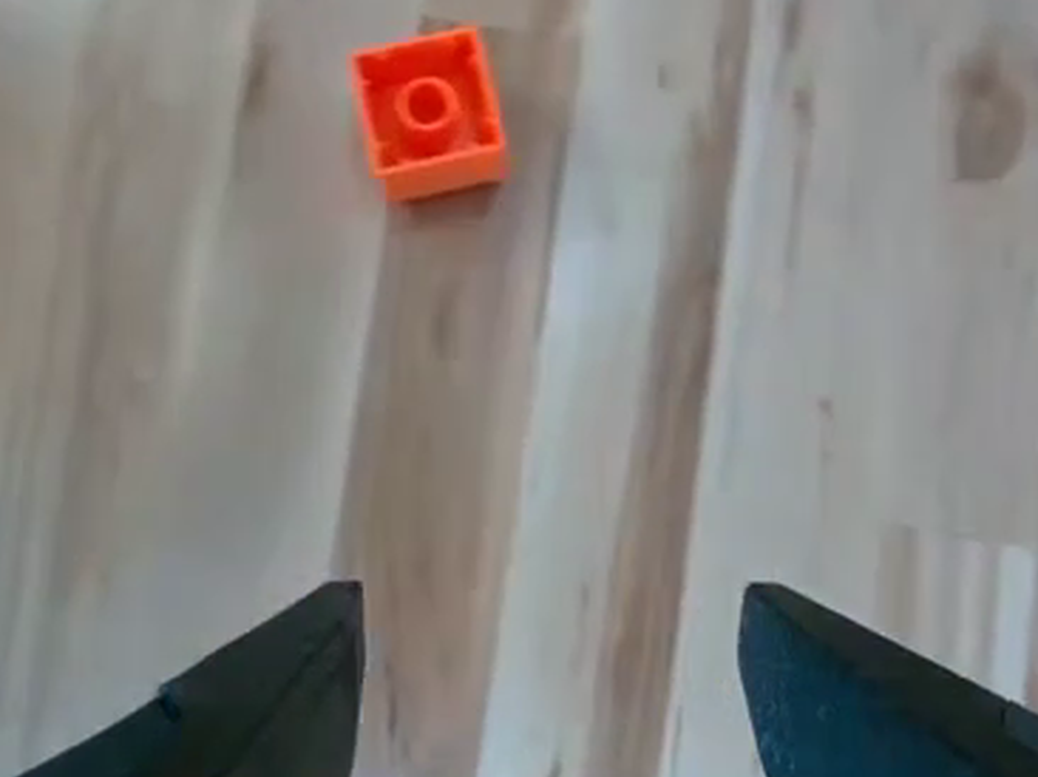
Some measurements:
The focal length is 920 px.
the red-orange block seen at column 429, row 106 est. width - 3.3 cm.
